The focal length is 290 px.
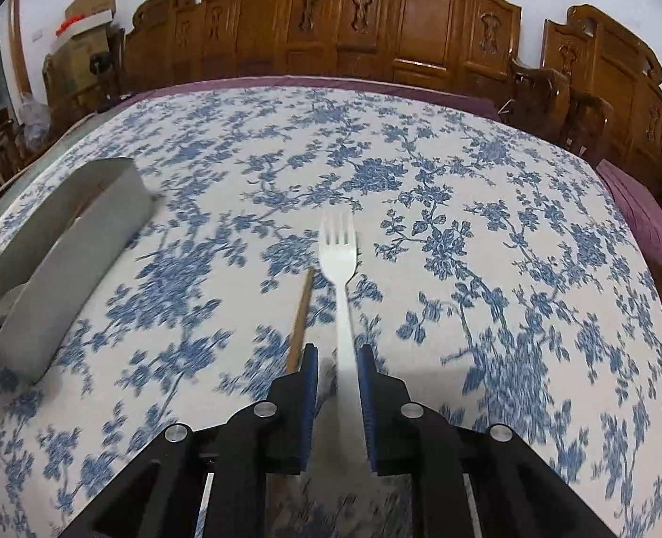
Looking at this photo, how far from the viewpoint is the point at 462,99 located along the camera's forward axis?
799 mm

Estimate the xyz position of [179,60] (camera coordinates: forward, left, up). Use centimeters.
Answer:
(108.8, 80.5, 111.2)

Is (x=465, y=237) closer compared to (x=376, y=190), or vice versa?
(x=465, y=237)

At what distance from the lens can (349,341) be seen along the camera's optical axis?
0.152m

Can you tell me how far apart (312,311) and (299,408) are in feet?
0.291

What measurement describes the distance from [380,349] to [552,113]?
0.583m

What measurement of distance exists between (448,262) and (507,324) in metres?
0.059

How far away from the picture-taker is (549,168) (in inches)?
12.09

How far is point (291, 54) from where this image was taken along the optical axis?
95.8 cm

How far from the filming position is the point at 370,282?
0.589 feet

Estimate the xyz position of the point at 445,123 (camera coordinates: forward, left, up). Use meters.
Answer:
(0.367, -0.167, 0.217)

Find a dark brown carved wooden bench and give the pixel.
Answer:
(411, 35)

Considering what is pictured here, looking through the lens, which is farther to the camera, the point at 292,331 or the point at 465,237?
the point at 465,237

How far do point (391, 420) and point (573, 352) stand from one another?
0.529 ft

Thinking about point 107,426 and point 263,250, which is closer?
point 107,426

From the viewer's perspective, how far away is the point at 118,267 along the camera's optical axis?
0.628 ft

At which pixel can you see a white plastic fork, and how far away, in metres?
(338,252), 0.193 metres

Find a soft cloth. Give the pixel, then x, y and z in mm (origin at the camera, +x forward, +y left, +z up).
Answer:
[434, 177], at (262, -100, 90)

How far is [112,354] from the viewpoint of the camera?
5.65 inches

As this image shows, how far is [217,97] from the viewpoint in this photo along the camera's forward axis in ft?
1.552
